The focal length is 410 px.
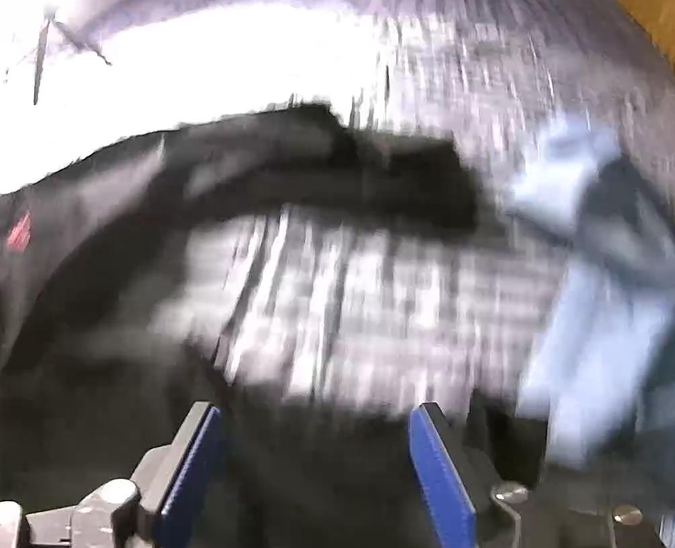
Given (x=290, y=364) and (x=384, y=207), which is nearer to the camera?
(x=290, y=364)

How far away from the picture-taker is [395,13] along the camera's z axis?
61.0 centimetres

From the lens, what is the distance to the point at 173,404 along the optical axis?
25.0cm

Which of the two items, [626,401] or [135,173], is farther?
[135,173]

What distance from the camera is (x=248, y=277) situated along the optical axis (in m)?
0.317

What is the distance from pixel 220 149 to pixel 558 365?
12.94 inches

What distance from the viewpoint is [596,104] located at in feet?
1.456

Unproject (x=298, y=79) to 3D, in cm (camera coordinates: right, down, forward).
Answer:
(-4.5, -24.5, 48.0)

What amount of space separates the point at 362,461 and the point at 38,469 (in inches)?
9.40

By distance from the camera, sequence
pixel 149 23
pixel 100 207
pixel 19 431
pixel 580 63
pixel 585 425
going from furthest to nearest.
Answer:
pixel 149 23 → pixel 580 63 → pixel 100 207 → pixel 19 431 → pixel 585 425

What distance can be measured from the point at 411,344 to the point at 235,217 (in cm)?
17.4

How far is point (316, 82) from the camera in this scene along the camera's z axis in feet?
1.556

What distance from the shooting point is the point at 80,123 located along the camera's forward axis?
0.472m

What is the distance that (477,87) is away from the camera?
0.451m

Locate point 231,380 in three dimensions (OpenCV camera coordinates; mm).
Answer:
(-70, 71, 264)

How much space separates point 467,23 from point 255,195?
0.523m

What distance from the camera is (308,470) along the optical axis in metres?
0.232

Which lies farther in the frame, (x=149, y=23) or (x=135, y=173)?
(x=149, y=23)

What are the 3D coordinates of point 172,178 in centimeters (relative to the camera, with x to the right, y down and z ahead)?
(-14.6, -8.8, 34.6)

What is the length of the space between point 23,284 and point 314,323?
0.269 m

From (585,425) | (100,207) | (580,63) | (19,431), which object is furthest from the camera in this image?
(580,63)

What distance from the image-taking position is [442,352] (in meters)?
0.282

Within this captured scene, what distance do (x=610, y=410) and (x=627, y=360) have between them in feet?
0.140
